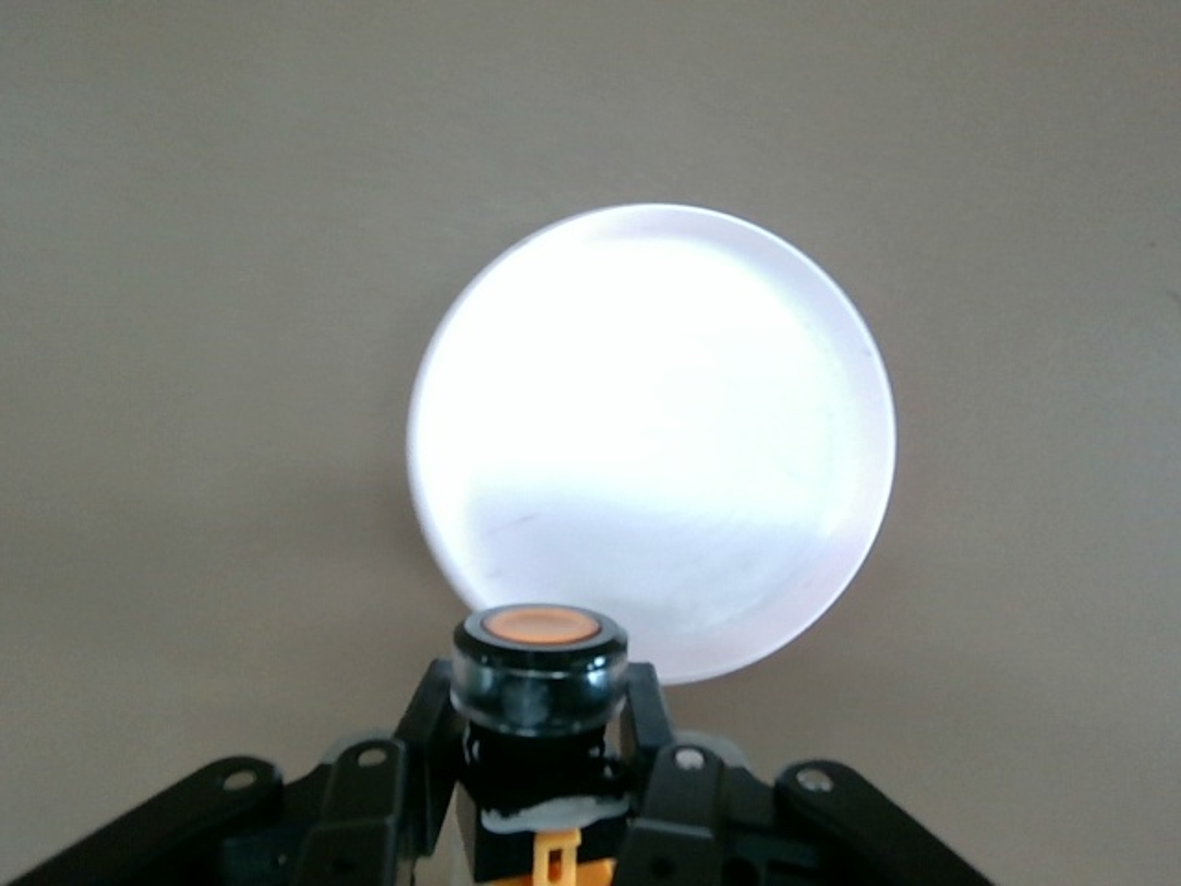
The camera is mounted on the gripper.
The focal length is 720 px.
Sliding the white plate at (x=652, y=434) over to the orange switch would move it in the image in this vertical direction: down.
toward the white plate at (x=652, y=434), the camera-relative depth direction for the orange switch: farther
